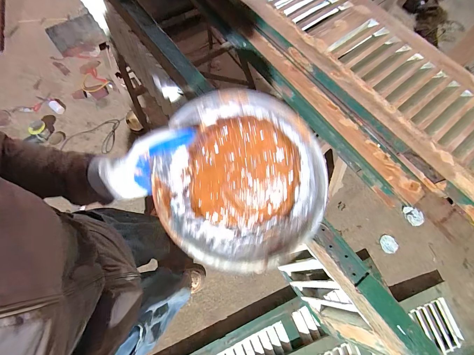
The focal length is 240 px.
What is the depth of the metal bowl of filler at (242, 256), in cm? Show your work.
Edge pixels: (239, 87), (239, 273)
Physical span ≈ 24.9 cm
Span in pixels = 273 - 87 = 186 px
Distance from the camera = focal length * physical span / span in pixels = 240 * 24.9 / 186 = 32.1 cm
